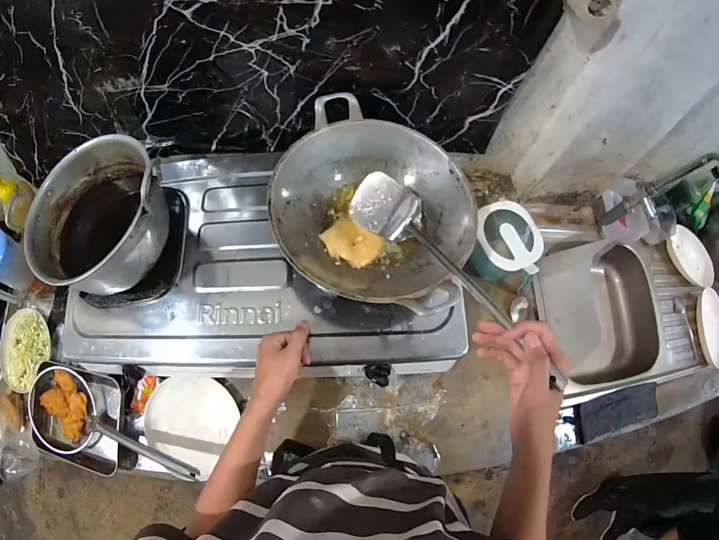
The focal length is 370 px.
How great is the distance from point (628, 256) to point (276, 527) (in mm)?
1064

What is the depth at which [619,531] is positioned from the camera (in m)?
1.181

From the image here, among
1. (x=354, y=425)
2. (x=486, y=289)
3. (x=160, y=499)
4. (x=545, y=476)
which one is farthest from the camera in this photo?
(x=160, y=499)

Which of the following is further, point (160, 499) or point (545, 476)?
point (160, 499)

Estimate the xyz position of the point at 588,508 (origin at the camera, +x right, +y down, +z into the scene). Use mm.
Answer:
(1137, 1122, 1275)

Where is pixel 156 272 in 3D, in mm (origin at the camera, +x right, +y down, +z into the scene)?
(-333, -2, 549)

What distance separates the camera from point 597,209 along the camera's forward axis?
0.768 meters

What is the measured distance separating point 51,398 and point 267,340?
532 mm

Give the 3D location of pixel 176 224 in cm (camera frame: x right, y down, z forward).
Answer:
(-31.2, -8.4, 57.9)

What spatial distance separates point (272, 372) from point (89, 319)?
14.41 inches

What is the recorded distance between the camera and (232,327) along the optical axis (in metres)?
0.531

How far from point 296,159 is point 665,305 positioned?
3.106 feet

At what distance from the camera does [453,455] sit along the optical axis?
0.593 metres

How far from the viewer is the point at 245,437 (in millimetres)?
405

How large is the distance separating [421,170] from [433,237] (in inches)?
4.49

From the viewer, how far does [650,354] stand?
781mm

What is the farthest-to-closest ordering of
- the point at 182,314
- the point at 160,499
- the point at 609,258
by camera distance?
1. the point at 160,499
2. the point at 609,258
3. the point at 182,314

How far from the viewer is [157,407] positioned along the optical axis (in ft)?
1.886

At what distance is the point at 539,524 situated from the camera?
0.305m

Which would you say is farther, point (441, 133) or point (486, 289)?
point (486, 289)

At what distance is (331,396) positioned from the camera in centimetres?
62.8

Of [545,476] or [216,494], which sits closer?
[545,476]

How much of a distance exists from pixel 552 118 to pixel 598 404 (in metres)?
0.588
